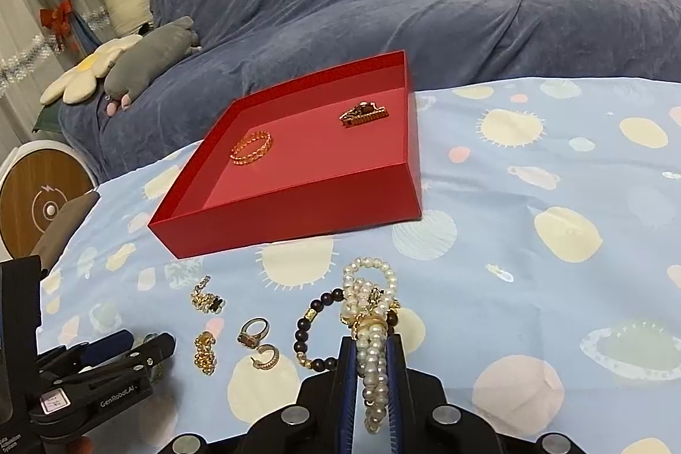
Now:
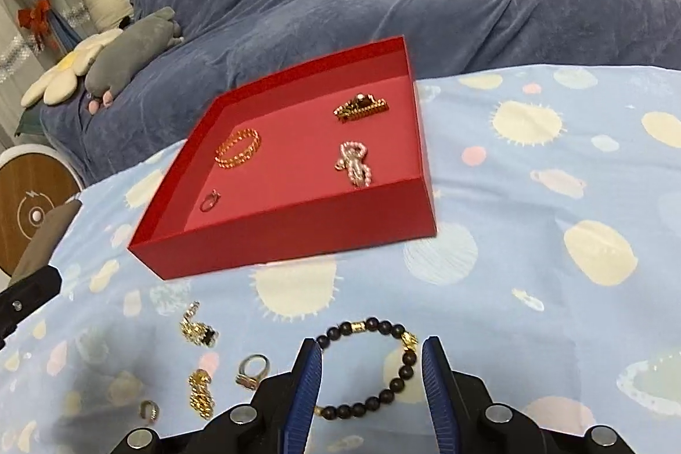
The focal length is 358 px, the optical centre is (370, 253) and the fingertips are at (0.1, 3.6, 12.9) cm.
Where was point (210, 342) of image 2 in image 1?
[217, 309]
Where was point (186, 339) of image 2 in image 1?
[195, 308]
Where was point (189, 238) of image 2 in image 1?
[205, 218]
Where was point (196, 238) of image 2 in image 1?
[211, 218]
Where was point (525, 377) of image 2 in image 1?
[493, 338]
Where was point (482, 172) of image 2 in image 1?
[465, 168]
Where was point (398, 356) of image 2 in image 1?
[382, 317]
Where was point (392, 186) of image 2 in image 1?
[382, 169]
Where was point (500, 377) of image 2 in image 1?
[470, 338]
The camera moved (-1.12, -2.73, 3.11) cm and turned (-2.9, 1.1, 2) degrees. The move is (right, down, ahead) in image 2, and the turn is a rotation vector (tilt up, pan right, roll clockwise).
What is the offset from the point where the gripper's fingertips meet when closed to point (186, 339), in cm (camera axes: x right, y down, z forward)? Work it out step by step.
In image 1: (195, 308)
Lens distortion: too large to triangulate
Estimated depth ≈ 23.3 cm
Right of the camera ≈ -13.5 cm
Down from the camera ≈ 6.4 cm
Offset = (right, down, depth) − fingertips = (-13.5, 6.4, 23.3) − (0.1, 3.6, 12.9) = (-13.6, 2.8, 10.4) cm
Would closing now pinch that exact spot? no
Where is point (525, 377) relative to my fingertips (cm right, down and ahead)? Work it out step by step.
In image 1: (493, 338)
Lens distortion: too large to triangulate
Estimated depth ≈ 16.0 cm
Right of the camera ≈ 7.8 cm
Down from the camera ≈ 6.2 cm
Offset = (right, down, depth) − fingertips = (7.8, 6.2, 16.0) − (0.1, 3.6, 12.9) = (7.7, 2.6, 3.1) cm
Would closing now pinch that exact spot? no
